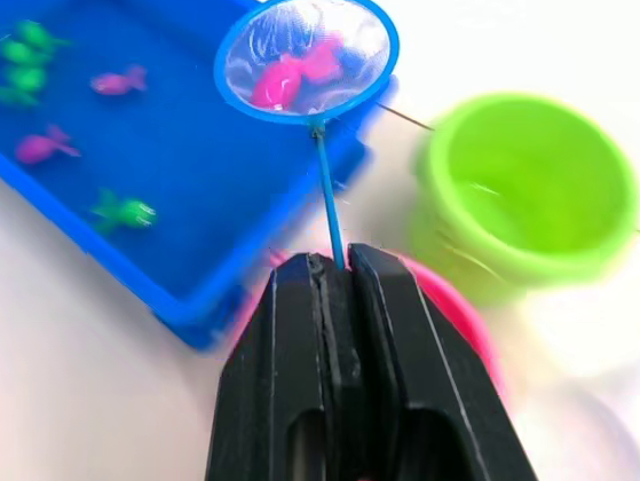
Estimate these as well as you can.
Query: The pink toy fish at [297, 73] — depth?
Result: It's roughly 17.5 cm from the lens.
Query: Please tell me the depth of point [488, 200] as seen from the camera.
Result: Depth: 29.0 cm.
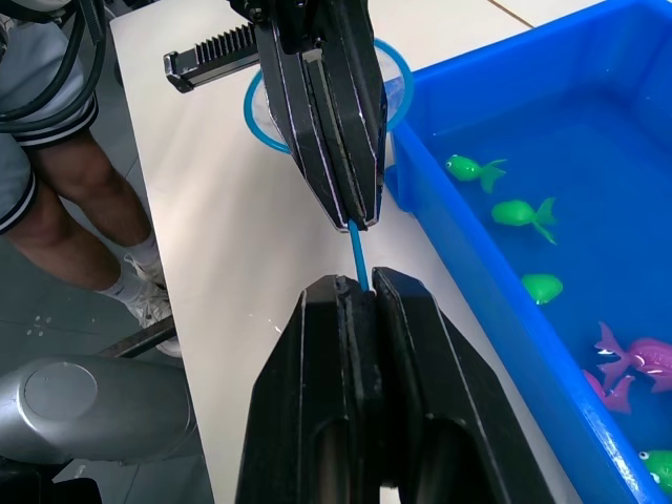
Query: Point [294, 142] — depth?
Result: It's roughly 11.4 cm from the lens.
Query: Please tell me the depth of point [16, 447] as seen from the camera.
Result: Depth: 29.5 cm.
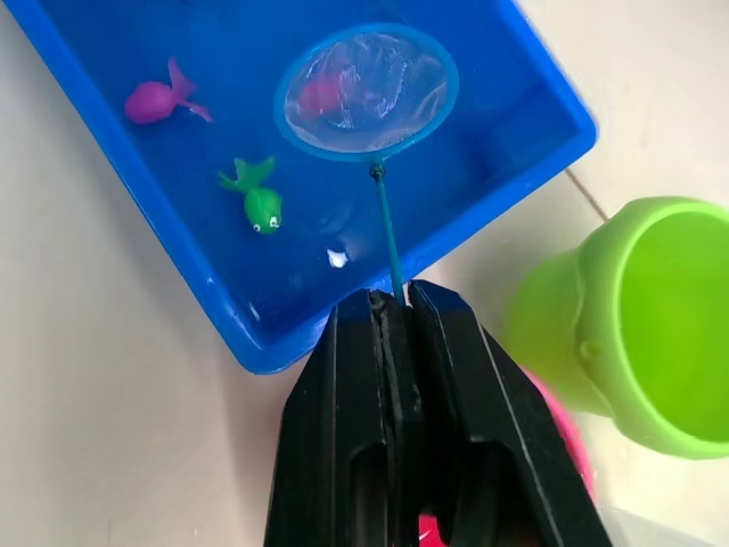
Query: Point [567, 220] — depth?
Result: It's roughly 27.5 cm from the lens.
Query: Please tell me the depth of point [85, 433] as seen from the camera.
Result: Depth: 19.9 cm.
